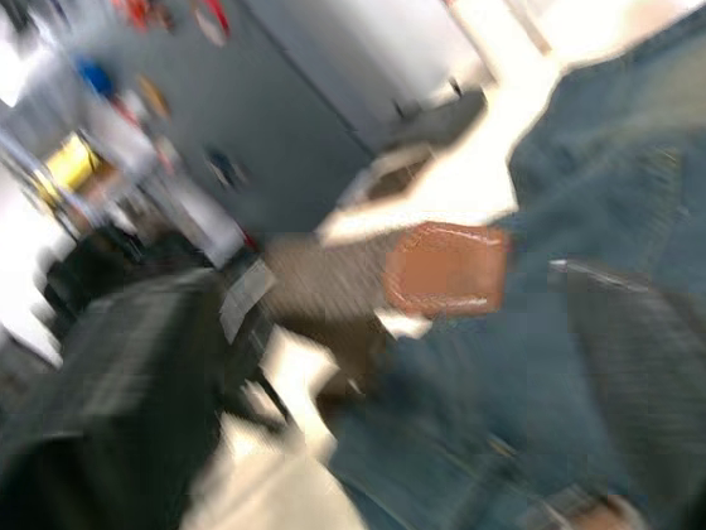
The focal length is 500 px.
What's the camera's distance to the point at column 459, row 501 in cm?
24cm
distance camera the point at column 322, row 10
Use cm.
92cm
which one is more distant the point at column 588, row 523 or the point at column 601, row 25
The point at column 601, row 25
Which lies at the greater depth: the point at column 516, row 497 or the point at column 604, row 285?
The point at column 516, row 497
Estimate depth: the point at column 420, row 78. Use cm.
89cm
